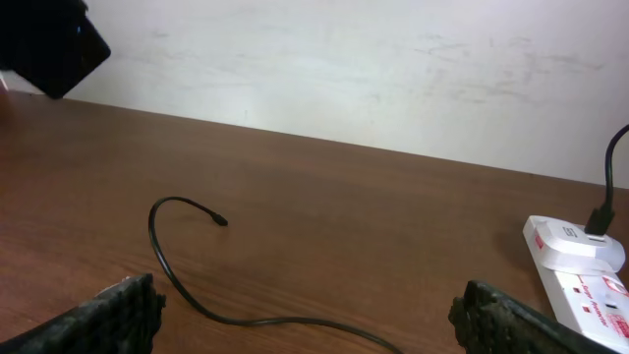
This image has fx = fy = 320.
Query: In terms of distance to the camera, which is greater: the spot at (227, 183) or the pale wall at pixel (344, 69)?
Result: Of the spot at (227, 183) and the pale wall at pixel (344, 69), the more distant from the viewpoint is the pale wall at pixel (344, 69).
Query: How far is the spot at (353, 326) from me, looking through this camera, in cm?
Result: In camera coordinates, the spot at (353, 326) has a depth of 28 cm.
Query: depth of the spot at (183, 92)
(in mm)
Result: Seen from the camera, the spot at (183, 92) lies at a depth of 711 mm.
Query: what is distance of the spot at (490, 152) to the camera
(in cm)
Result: The depth of the spot at (490, 152) is 57 cm.
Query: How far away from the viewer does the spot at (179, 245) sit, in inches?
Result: The z-distance from the camera to the spot at (179, 245) is 14 in.
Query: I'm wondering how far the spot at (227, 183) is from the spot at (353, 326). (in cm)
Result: The straight-line distance between the spot at (353, 326) and the spot at (227, 183) is 29 cm.
